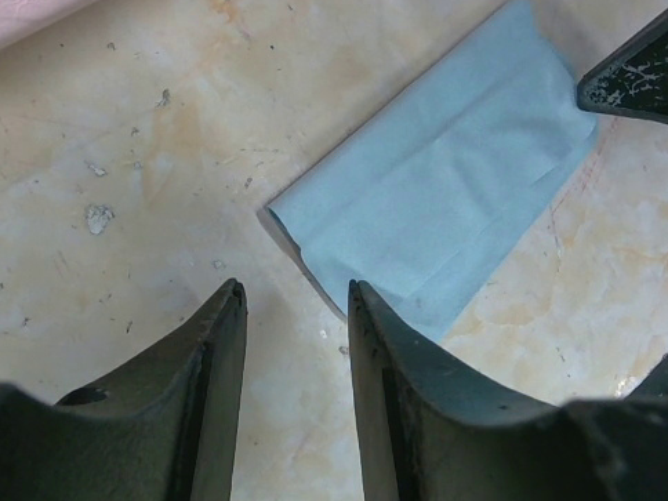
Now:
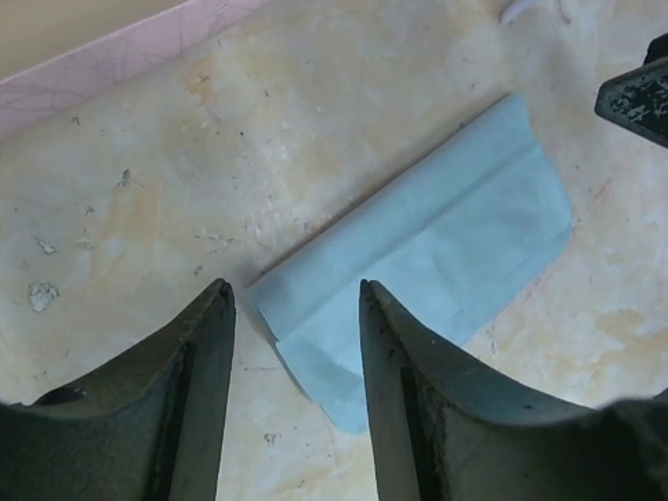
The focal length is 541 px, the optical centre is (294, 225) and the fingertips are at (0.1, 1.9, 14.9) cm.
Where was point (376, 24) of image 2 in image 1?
out of view
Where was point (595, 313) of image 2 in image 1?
[656, 202]
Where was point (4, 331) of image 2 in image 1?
[66, 256]
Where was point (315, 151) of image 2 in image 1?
[345, 58]
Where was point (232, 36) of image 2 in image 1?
out of view
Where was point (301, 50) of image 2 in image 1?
out of view
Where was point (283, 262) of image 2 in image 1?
[310, 171]
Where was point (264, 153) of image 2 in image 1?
[296, 64]
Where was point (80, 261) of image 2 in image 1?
[132, 181]
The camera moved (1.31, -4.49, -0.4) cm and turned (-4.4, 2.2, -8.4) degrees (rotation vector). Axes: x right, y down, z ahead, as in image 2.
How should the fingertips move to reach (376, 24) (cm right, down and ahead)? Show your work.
Match in image 1: out of view, so can't triangulate
Depth ≈ 20.0 cm
Right of the camera = (x - centre x) × depth / focal length = (376 - 294) × 20.0 / 541 = 3.0 cm
Down from the camera = (y - centre y) × depth / focal length = (24 - 225) × 20.0 / 541 = -7.4 cm
Offset = (right, down, depth) - fingertips = (3.0, -7.4, 20.0) - (0.1, 1.9, 14.9) = (2.9, -9.3, 5.1) cm
Between the fingers? no
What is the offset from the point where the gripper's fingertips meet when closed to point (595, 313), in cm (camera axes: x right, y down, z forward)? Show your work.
Match in image 1: (656, 202)
Lens distortion: small
With the camera's turn undone = (656, 202) rotated by (4.4, -2.2, 8.4) degrees = (630, 212)
Shift in y = 212 - 313 = -101 px
Pixels from centre = 212 - 225 = -13 px
Depth = (focal length × move down - pixels from centre × move ahead) / shift = (541 × (-4.49) - (-13) × (-0.4)) / (-101) = (-2429.09 - 5.2) / (-101) = -2434.29 / (-101) = 24.1 cm
Right of the camera = (x - centre x) × depth / focal length = (595 - 294) × 24.1 / 541 = 13.4 cm
Down from the camera = (y - centre y) × depth / focal length = (313 - 225) × 24.1 / 541 = 3.9 cm
Offset = (right, down, depth) - fingertips = (13.4, 3.9, 24.1) - (0.1, 1.9, 14.9) = (13.3, 2.0, 9.2) cm
Between the fingers? no
